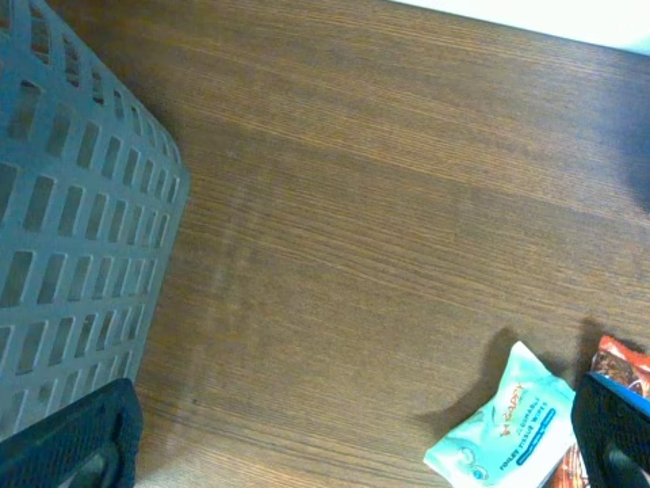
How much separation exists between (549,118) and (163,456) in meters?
0.45

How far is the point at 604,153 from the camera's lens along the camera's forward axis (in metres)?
0.36

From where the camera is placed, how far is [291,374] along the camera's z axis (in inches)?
15.11

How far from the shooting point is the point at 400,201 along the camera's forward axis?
38.5 cm

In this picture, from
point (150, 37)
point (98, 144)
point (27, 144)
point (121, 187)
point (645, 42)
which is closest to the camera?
point (27, 144)

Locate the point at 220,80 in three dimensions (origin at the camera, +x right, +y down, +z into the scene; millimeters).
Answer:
(-97, -152, 419)

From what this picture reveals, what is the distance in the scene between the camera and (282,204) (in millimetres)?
400

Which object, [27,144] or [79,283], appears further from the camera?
[79,283]

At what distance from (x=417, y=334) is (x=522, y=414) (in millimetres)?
102

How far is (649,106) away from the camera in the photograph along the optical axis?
362 mm

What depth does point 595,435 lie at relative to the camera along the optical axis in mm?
83

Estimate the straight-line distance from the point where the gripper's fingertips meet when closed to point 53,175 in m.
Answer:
0.20

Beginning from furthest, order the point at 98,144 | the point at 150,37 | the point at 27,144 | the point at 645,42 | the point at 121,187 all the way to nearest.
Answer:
the point at 150,37
the point at 645,42
the point at 121,187
the point at 98,144
the point at 27,144

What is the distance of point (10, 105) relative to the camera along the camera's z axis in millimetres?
191

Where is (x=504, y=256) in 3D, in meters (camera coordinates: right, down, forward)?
(0.155, 0.011, 0.367)

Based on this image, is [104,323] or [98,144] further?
[104,323]

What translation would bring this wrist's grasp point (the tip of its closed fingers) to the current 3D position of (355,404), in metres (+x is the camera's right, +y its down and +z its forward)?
(0.020, 0.103, 0.279)

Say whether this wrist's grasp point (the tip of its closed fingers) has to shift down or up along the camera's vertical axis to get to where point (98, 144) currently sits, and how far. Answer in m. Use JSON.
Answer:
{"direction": "up", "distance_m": 0.090}

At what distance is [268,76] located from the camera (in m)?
0.41

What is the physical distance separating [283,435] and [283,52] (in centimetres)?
34.5

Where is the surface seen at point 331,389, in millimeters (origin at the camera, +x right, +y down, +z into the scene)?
(6, 125, 378)

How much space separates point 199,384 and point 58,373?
140 millimetres

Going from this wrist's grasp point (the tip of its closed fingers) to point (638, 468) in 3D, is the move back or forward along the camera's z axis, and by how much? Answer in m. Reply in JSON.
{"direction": "back", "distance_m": 0.024}

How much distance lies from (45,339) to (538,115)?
399 millimetres

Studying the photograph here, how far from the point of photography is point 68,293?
26.3 centimetres

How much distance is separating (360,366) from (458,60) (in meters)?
0.29

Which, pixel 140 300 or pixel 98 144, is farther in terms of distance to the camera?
pixel 140 300
